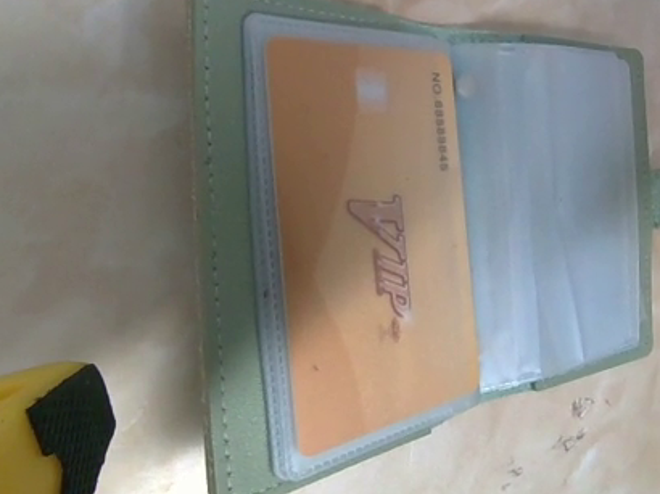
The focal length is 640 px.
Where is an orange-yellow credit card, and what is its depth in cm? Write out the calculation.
Pixel: (371, 243)
Opposite edges: (356, 45), (389, 427)
Span in the image = √((389 − 356)² + (427 − 45)²) = 383 px
Real span ≈ 8.5 cm
Depth = focal length × real span / span in the image = 640 × 8.5 / 383 = 14.2 cm
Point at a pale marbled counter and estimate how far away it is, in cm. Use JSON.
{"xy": [49, 18], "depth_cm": 12.2}
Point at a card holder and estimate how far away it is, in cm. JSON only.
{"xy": [229, 259], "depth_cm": 12.1}
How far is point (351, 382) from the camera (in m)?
0.134
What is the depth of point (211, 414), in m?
0.118
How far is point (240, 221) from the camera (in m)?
0.122
